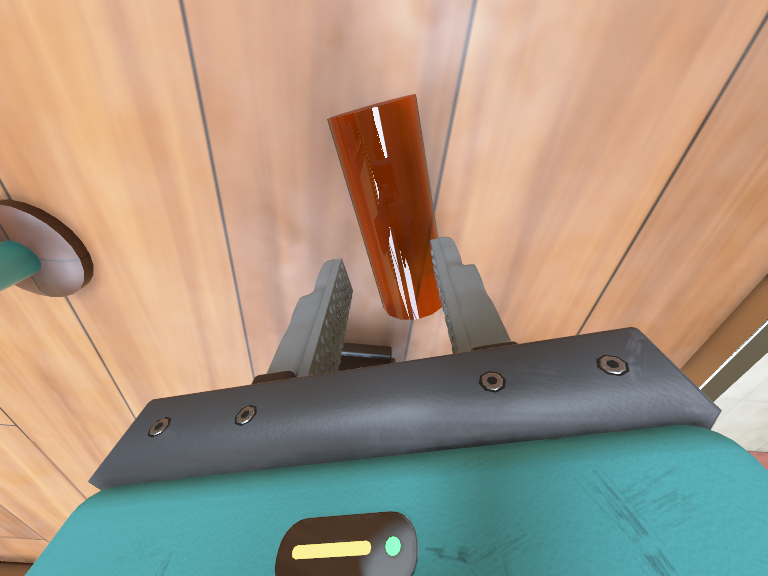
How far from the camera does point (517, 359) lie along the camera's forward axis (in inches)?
2.37

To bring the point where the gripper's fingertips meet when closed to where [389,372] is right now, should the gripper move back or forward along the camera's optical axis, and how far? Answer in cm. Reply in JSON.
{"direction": "back", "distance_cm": 8.7}

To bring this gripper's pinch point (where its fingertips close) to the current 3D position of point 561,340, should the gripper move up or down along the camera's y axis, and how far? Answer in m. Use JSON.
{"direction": "down", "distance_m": 0.021}

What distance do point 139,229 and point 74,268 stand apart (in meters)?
0.054

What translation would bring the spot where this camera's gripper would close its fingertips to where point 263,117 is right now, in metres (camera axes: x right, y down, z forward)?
(-0.066, -0.079, 0.010)

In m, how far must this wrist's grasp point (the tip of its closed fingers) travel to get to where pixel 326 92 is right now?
0.094

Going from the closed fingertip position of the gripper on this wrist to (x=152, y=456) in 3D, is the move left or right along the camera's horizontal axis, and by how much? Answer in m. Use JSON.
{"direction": "left", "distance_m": 0.049}

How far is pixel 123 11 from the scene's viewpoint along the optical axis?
14.0 centimetres

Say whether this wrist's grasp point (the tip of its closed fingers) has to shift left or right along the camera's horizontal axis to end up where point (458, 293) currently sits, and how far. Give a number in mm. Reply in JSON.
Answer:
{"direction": "right", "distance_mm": 22}

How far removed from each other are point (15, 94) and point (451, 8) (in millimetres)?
222

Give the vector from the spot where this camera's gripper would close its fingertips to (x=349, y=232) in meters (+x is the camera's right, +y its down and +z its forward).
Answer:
(-0.025, -0.025, 0.045)

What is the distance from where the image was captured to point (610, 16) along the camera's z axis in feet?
0.454

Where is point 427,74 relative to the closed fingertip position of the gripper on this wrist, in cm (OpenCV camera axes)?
(1.9, -9.4, -0.1)

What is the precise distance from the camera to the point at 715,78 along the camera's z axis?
0.493ft

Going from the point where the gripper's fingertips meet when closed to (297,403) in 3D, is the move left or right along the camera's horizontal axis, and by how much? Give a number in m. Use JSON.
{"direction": "left", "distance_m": 0.021}

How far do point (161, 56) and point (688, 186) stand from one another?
0.952 feet

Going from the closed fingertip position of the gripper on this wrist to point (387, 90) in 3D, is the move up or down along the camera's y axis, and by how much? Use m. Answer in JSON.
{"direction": "up", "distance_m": 0.089}

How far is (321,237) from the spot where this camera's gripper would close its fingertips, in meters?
0.068

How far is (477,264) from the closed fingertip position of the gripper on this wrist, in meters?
0.083

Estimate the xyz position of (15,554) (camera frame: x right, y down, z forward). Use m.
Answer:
(-0.646, 0.467, 0.541)
